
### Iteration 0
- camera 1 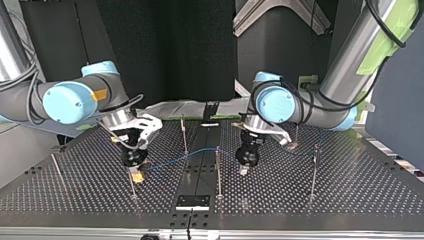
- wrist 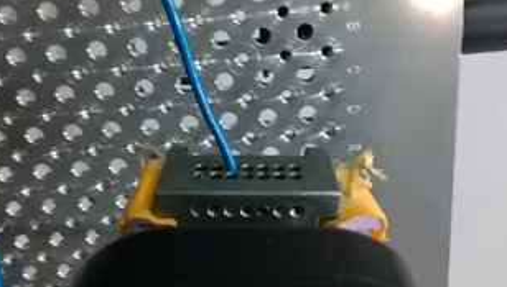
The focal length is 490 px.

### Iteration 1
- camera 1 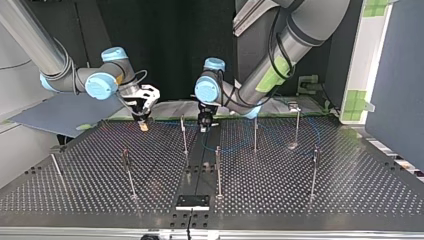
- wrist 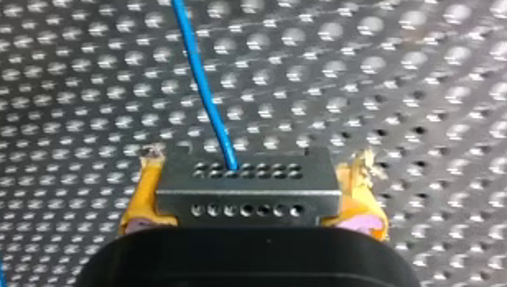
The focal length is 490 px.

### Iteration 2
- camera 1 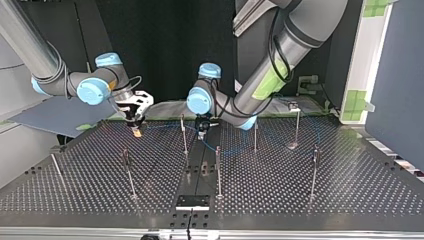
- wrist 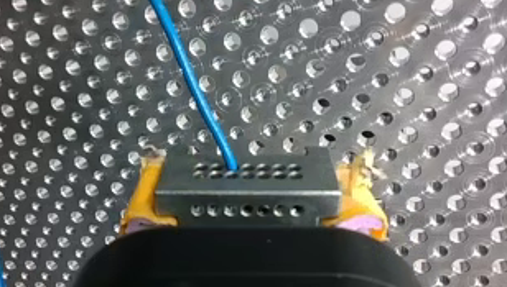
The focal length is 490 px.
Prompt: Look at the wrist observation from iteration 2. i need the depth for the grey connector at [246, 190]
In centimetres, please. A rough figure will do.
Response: ~12 cm

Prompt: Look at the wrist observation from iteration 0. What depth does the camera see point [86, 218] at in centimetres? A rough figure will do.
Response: ~27 cm

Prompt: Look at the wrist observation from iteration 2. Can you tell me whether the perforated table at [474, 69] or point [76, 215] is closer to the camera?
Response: The perforated table at [474, 69]

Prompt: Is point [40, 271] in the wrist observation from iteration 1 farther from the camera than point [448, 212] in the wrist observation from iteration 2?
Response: Yes

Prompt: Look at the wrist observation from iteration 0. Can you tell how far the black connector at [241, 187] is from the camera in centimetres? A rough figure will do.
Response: ~12 cm

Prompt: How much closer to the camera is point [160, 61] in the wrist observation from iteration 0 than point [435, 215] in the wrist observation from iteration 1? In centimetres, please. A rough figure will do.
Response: 4 cm

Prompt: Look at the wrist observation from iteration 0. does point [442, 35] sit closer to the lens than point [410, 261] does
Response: Yes

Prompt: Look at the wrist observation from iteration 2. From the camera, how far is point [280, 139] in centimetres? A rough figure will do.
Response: ~27 cm

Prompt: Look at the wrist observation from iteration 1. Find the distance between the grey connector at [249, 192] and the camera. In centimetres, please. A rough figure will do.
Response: ~12 cm

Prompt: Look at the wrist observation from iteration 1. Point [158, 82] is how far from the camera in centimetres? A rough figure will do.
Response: ~30 cm

